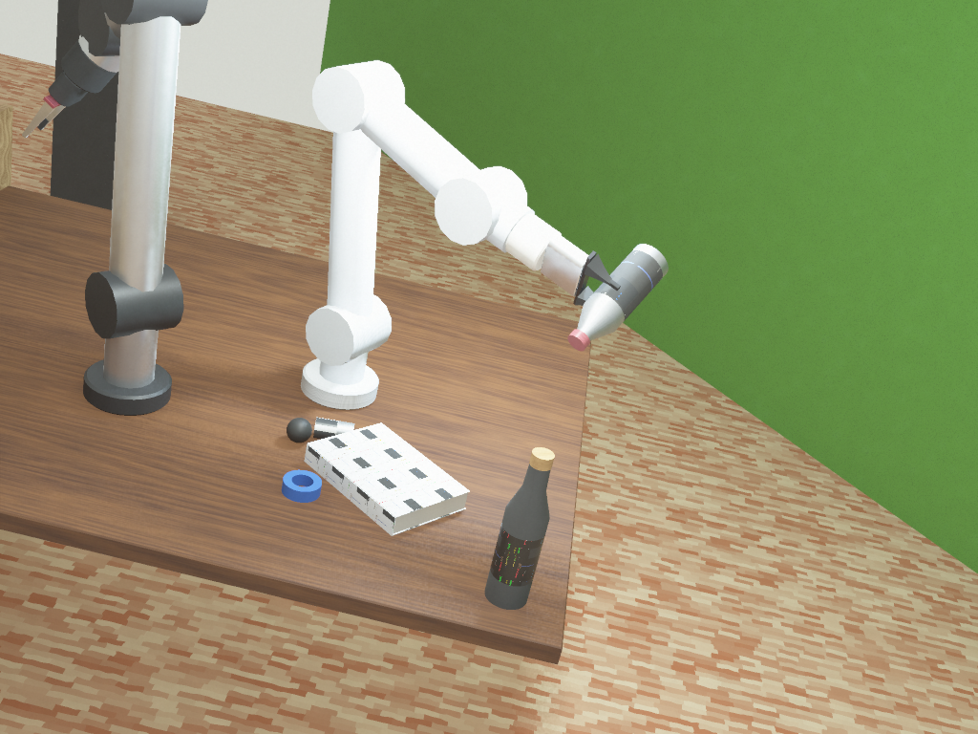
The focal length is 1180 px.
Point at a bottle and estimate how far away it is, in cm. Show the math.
Pixel: (622, 300)
Edges: (601, 285), (631, 312)
Size in the image = √((631 − 601)² + (312 − 285)²) = 40 px
True size ≈ 5.7 cm
Depth = focal length × true size / size in the image = 1180 × 5.7 / 40 = 168.2 cm
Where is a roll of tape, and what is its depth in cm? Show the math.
Pixel: (301, 491)
Edges: (282, 486), (321, 486)
Size in the image = 321 − 282 = 39 px
True size ≈ 5.6 cm
Depth = focal length × true size / size in the image = 1180 × 5.6 / 39 = 169.4 cm
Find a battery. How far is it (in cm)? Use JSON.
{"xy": [330, 428], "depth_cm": 186.3}
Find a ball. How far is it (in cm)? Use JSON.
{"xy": [299, 430], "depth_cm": 183.3}
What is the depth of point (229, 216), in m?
4.874
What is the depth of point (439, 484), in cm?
177.5
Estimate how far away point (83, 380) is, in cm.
184.9
